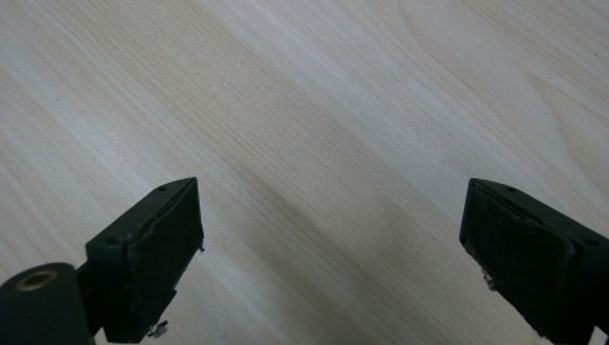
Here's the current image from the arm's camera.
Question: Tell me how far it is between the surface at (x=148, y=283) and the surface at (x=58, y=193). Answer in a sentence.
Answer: The actual distance between the surface at (x=148, y=283) and the surface at (x=58, y=193) is close to 9.8 cm.

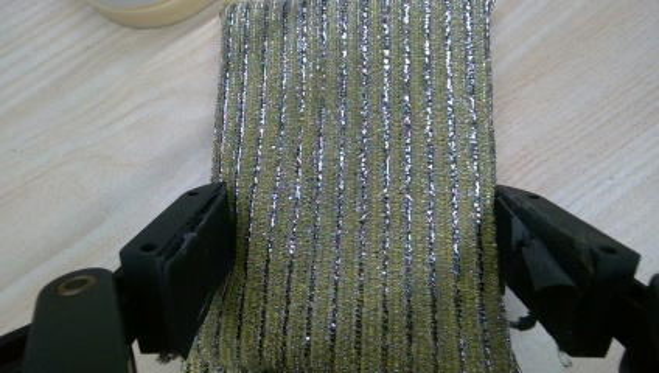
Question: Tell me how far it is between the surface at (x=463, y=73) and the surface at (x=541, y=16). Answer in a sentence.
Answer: The actual distance between the surface at (x=463, y=73) and the surface at (x=541, y=16) is close to 5.4 cm.

